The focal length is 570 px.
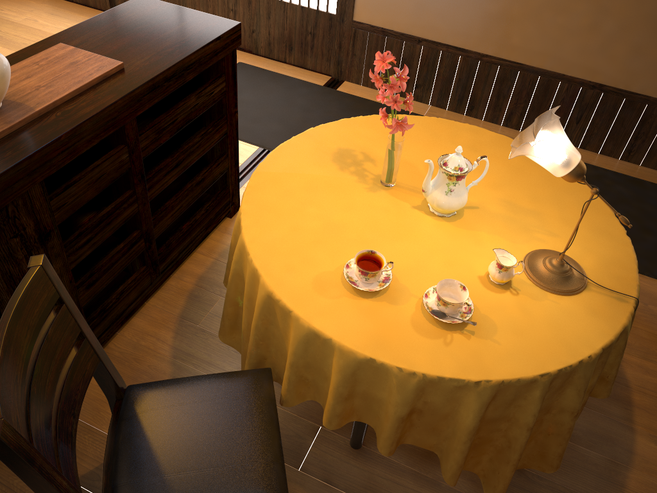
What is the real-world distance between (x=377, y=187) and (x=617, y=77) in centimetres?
215

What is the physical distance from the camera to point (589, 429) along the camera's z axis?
7.02ft

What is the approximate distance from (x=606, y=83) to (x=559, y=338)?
2.39m

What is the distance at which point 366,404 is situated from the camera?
1.58m

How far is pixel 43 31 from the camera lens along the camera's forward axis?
14.0 feet

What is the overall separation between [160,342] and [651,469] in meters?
1.89

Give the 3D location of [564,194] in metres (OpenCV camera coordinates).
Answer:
(0.86, -0.13, 2.07)

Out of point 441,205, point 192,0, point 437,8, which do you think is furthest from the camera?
point 192,0

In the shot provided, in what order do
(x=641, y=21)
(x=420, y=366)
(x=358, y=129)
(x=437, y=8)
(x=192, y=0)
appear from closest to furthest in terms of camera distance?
(x=420, y=366), (x=358, y=129), (x=641, y=21), (x=437, y=8), (x=192, y=0)

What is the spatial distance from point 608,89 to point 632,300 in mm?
2122

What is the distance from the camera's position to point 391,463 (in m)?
1.97

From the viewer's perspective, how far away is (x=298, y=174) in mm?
2017

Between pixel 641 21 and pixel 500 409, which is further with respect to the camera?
pixel 641 21

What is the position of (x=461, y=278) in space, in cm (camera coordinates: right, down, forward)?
(40, 14, 170)

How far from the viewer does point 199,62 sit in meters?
2.11

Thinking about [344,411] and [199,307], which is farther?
[199,307]

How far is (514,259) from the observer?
65.7 inches

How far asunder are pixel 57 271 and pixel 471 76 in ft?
9.27

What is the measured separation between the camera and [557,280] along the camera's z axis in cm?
170

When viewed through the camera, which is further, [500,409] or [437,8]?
[437,8]

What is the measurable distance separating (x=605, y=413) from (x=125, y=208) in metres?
1.96

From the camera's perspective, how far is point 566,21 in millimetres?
3262

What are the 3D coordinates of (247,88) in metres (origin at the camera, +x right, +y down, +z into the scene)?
(-0.55, -0.96, 3.87)
